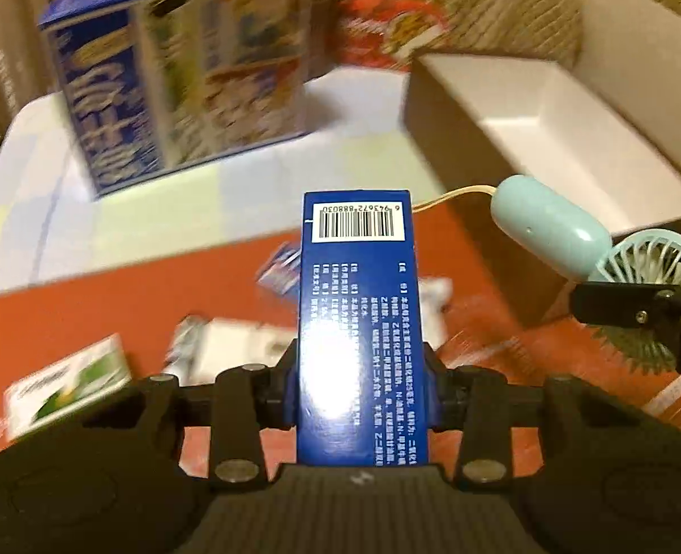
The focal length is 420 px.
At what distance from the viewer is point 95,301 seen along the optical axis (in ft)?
1.161

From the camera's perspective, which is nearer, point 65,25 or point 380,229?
point 380,229

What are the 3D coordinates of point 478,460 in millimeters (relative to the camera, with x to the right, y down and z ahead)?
(23, 32, 65)

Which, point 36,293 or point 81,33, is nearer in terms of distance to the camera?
point 81,33

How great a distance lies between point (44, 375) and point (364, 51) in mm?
646

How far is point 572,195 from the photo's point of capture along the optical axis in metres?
0.479

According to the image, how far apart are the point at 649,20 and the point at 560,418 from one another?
1.023 metres

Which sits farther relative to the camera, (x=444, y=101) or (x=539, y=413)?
(x=444, y=101)

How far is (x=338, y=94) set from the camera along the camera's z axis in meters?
0.594

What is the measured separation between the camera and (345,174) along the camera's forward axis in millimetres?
478

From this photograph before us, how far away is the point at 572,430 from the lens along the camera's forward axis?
67 millimetres

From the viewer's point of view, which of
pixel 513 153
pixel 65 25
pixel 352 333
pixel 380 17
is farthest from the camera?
pixel 380 17

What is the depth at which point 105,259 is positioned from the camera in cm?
38.3

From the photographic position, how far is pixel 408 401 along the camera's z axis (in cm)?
11.0

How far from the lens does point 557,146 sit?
1.801 feet

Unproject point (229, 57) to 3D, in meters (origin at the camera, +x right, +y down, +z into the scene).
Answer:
(-0.118, -0.225, 0.387)

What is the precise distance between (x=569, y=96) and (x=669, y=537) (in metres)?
0.620

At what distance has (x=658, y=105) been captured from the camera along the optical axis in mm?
691

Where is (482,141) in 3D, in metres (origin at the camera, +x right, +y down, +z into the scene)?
(0.129, -0.123, 0.358)

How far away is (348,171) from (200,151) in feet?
0.579

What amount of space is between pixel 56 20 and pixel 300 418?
0.392 m

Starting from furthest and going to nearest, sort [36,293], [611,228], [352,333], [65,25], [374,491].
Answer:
[611,228] > [36,293] > [65,25] > [352,333] > [374,491]

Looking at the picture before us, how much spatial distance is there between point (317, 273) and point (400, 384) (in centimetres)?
4.1
